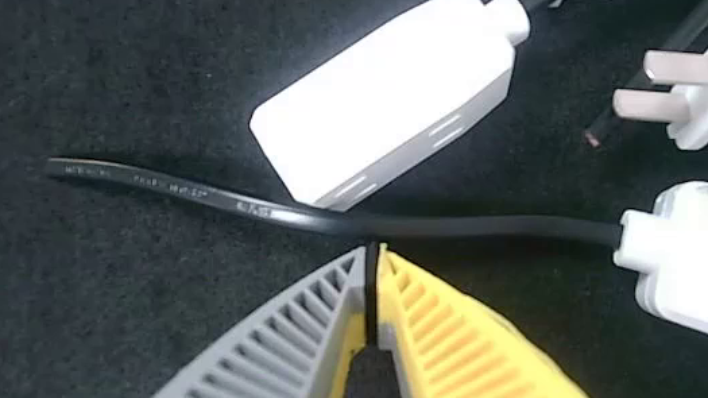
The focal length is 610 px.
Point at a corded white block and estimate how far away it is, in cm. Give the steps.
Pixel: (389, 101)
Endpoints: (279, 173), (525, 12)
Span in the image = √((525 − 279)² + (173 − 12)²) = 294 px
Real span ≈ 5.6 cm
Distance = focal length × real span ÷ span in the image = 610 × 5.6 ÷ 294 = 11.6 cm
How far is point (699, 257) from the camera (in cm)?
11.7
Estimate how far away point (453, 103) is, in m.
0.110
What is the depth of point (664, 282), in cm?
11.7
